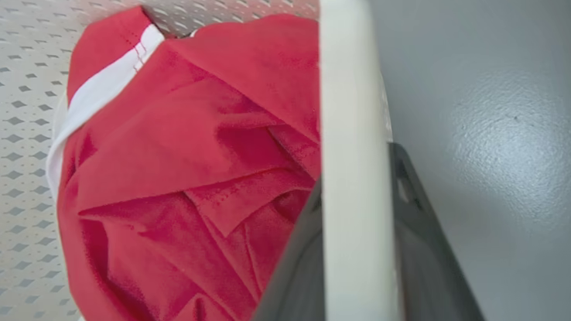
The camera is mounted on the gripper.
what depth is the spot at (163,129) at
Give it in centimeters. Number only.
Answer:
16.3
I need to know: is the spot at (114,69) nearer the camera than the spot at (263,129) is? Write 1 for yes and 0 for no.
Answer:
0
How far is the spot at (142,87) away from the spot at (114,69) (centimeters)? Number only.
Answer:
2.9
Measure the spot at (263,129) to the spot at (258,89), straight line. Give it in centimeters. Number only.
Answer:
1.7
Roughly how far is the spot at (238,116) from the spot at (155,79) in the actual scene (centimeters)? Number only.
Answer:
4.8
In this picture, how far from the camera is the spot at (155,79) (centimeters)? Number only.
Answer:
17.6
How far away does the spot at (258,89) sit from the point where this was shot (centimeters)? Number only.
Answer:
15.1
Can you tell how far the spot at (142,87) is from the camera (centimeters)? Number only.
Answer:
17.8
